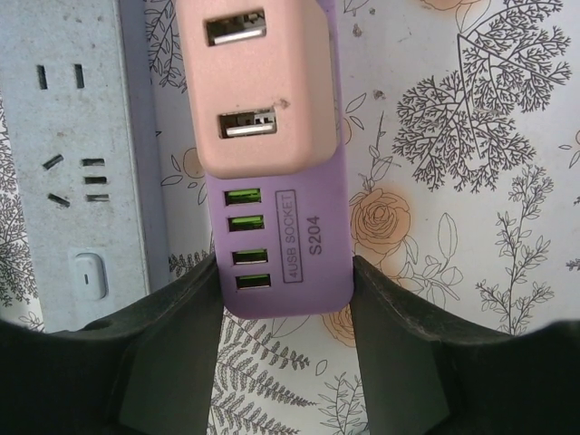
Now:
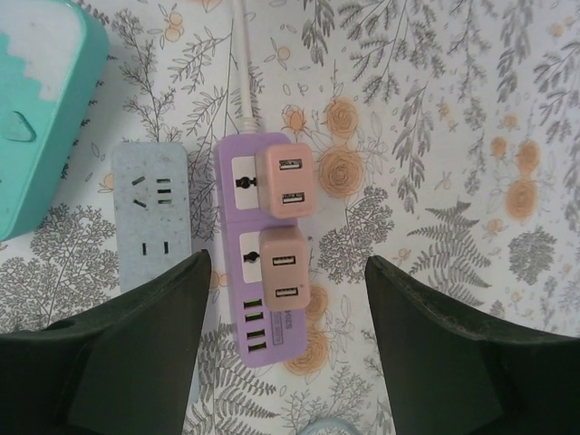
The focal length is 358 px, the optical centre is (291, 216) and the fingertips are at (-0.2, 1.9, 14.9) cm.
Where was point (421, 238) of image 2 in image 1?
out of view
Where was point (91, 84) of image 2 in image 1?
out of view
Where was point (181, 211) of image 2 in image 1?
[100, 3]
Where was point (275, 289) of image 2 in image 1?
[220, 115]
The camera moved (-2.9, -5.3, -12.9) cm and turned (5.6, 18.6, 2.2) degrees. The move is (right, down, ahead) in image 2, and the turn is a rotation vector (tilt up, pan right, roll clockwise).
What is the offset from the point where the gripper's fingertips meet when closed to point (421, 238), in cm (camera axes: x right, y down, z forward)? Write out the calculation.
Same point in image 1: out of view, so can't triangulate
Estimated depth ≈ 31.3 cm
Right of the camera = (x - centre x) × depth / focal length = (421 - 291) × 31.3 / 358 = 11.4 cm
Down from the camera = (y - centre y) × depth / focal length = (238 - 216) × 31.3 / 358 = 1.9 cm
Offset = (right, down, depth) - fingertips = (11.4, 1.9, 31.3) - (-0.2, 1.9, 14.9) = (11.6, 0.0, 16.4) cm
Would closing now pinch that exact spot? no
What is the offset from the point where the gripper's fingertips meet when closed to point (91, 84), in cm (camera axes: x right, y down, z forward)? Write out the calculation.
Same point in image 1: out of view, so can't triangulate
Estimated depth ≈ 20.4 cm
Right of the camera = (x - centre x) × depth / focal length = (91 - 291) × 20.4 / 358 = -11.4 cm
Down from the camera = (y - centre y) × depth / focal length = (84 - 216) × 20.4 / 358 = -7.5 cm
Offset = (right, down, depth) - fingertips = (-11.4, -7.5, 20.4) - (-0.2, 1.9, 14.9) = (-11.2, -9.4, 5.5) cm
Would closing now pinch that exact spot? no
